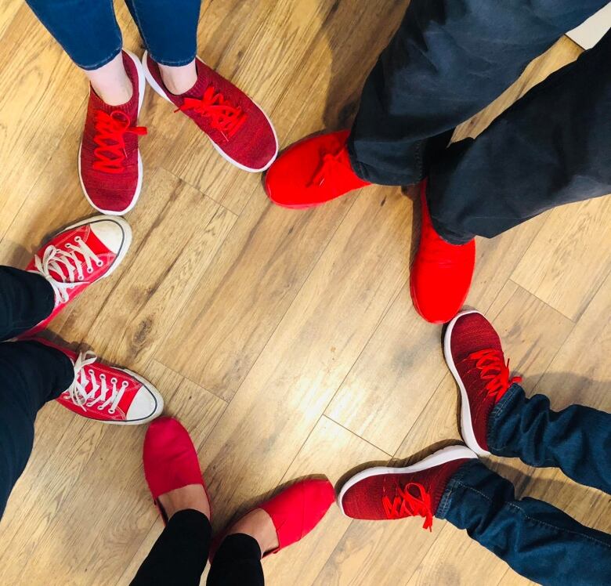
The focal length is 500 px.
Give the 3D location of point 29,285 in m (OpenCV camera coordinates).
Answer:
(-0.47, -0.01, 0.84)

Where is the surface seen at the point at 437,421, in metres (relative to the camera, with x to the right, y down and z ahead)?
(0.28, 0.27, 1.06)

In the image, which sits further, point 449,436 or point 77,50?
point 449,436

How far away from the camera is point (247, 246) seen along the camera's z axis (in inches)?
39.7

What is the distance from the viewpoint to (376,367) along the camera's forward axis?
1.04 m

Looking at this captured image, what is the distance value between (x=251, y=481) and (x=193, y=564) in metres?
0.23

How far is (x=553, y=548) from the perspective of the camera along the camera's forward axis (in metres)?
0.90

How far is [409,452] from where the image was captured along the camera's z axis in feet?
3.47

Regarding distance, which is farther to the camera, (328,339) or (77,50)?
(328,339)

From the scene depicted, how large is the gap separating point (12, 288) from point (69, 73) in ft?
1.50

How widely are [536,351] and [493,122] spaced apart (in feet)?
1.87

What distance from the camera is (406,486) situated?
1.01m

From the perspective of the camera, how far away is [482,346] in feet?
3.36

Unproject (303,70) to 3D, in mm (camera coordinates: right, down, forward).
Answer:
(-4, -450, 1006)

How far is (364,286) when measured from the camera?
1.03 metres

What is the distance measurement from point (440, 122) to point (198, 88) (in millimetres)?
466

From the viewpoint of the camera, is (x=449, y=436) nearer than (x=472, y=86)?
No

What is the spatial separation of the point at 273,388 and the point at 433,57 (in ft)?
2.23

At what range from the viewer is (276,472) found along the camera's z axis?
1.04m

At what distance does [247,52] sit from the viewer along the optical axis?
1.00 metres

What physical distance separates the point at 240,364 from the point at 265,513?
0.99ft
